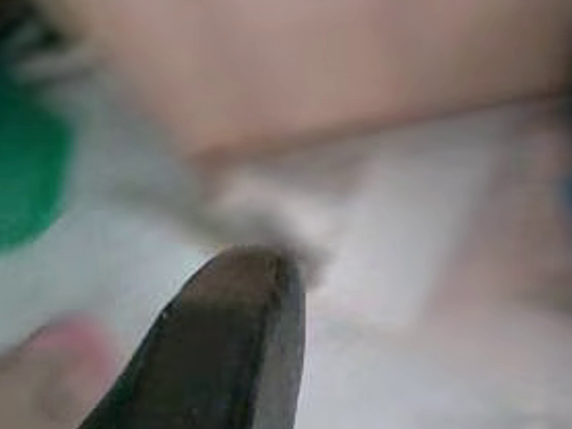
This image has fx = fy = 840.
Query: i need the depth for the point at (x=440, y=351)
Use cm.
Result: Estimated at 74.9 cm.
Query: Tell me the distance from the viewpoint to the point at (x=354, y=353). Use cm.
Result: Its depth is about 76.8 cm.
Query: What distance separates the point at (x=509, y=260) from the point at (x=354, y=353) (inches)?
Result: Looks like 6.6 in.
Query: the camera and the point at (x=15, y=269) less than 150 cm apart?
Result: yes
